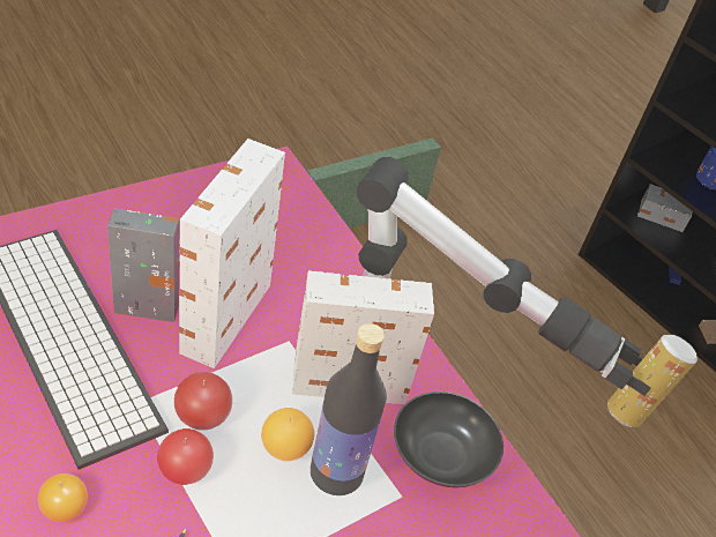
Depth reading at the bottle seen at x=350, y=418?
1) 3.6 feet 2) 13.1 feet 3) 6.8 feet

1

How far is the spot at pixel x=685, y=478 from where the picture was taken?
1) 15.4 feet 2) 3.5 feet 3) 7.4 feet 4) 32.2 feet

3

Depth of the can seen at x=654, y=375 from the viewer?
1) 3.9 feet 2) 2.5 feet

1

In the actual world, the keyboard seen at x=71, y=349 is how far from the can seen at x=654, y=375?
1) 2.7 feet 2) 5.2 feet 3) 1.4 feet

1

